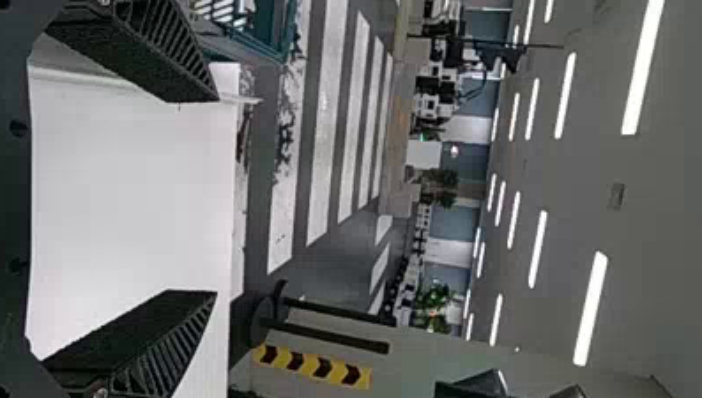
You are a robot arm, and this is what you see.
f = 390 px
Judging by eye, the spot at column 296, row 361 is 252 cm from the camera.
Between the spot at column 292, row 82 and the spot at column 612, row 82, the greater distance from the camera belongs to the spot at column 612, row 82.
Of the spot at column 368, row 200 and the spot at column 336, row 275, the one in front from the camera's view is the spot at column 336, row 275.
The camera depth at the spot at column 457, row 11 is 850 cm.
